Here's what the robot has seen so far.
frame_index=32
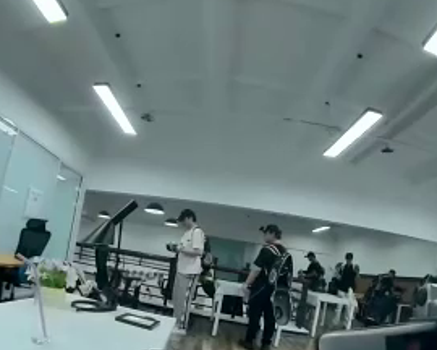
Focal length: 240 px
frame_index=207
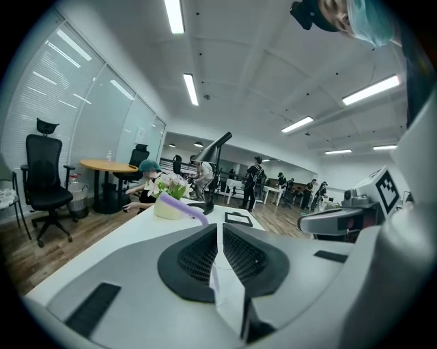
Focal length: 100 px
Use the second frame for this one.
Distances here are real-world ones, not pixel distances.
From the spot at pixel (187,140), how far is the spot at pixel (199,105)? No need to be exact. 5 ft.
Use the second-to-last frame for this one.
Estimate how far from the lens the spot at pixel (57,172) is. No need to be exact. 12 ft.
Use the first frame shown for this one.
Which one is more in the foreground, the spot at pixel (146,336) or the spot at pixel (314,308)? The spot at pixel (146,336).
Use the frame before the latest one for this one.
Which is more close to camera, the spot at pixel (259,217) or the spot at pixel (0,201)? The spot at pixel (0,201).
